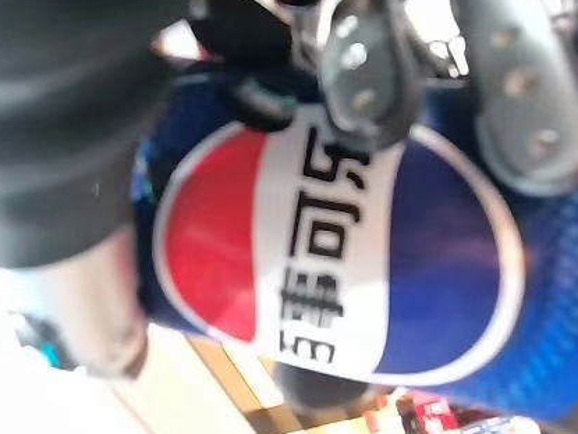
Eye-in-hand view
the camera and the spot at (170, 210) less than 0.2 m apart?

yep

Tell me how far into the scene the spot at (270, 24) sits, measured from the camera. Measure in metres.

0.097 m

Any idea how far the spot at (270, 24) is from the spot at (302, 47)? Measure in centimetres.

0.9 cm

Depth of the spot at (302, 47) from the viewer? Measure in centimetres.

10.1 cm

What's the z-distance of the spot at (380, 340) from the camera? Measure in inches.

3.5 in

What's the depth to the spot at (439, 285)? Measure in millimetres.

85 mm

